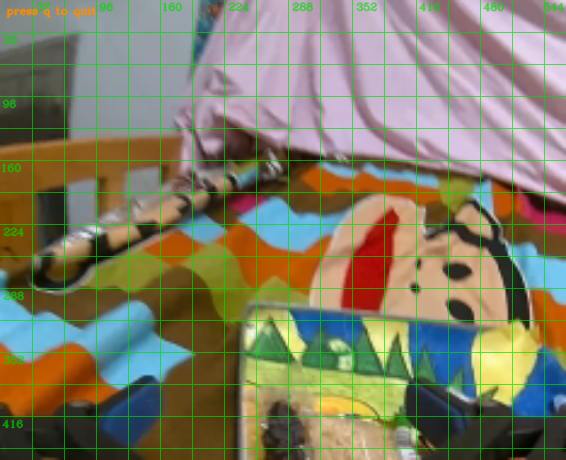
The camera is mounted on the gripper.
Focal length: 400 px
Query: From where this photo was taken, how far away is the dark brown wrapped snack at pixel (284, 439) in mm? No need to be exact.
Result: 210 millimeters
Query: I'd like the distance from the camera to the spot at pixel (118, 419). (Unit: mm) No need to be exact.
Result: 97 millimeters
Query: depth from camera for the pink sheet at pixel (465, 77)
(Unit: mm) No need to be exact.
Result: 700 millimeters
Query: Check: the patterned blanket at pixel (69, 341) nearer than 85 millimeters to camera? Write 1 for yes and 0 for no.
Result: 0
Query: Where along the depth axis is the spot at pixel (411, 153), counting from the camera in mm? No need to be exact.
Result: 705 millimeters
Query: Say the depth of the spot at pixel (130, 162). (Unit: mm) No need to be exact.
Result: 589 millimeters
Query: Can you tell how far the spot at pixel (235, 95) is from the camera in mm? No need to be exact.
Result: 744 millimeters
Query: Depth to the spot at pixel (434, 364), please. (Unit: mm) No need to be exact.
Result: 380 millimeters
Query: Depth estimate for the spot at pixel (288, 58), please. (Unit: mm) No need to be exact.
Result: 822 millimeters
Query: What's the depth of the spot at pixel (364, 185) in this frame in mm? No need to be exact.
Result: 629 millimeters
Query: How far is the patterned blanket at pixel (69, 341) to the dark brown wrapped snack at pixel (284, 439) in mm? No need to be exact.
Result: 147 millimeters
